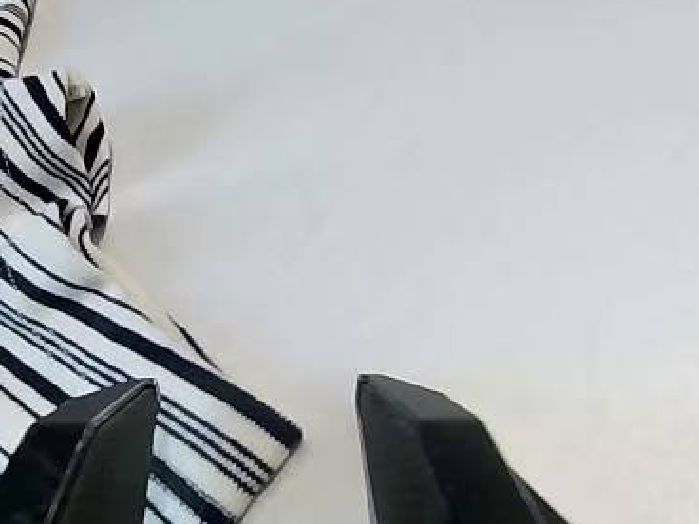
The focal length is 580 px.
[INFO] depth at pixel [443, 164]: 131 millimeters
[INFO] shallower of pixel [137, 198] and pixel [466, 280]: Pixel [466, 280]
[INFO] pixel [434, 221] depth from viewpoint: 123 millimeters
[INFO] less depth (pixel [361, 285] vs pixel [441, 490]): Pixel [441, 490]
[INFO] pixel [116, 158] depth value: 155 millimeters
